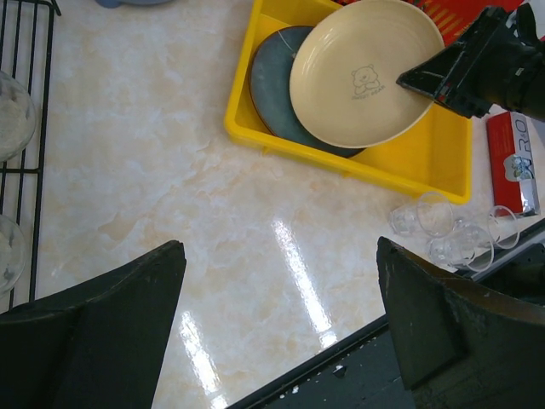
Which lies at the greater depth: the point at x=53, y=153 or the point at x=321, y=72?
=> point at x=321, y=72
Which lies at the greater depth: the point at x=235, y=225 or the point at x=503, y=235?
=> point at x=503, y=235
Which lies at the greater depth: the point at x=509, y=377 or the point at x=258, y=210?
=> point at x=258, y=210
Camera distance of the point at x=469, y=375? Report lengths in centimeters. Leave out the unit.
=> 7.5
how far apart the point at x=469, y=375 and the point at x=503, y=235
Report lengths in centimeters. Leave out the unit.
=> 61.6
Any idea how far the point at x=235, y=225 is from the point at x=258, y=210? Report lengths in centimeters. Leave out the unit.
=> 3.7
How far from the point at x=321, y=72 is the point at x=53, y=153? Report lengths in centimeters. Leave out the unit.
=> 35.9
